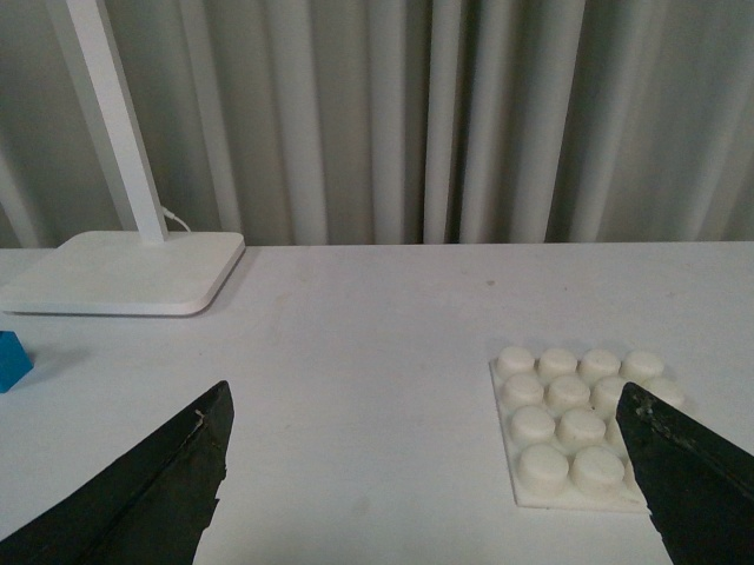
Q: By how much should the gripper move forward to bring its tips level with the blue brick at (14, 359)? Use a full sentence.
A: Along the gripper's pointing direction, the blue brick at (14, 359) lies ahead of the fingertips by 20.8cm.
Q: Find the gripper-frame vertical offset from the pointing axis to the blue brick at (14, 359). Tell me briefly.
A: Shift 15.9cm down.
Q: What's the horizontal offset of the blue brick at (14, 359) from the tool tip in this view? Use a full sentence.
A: For the fingers to line up with the blue brick at (14, 359), the hand should shift 29.0cm left.
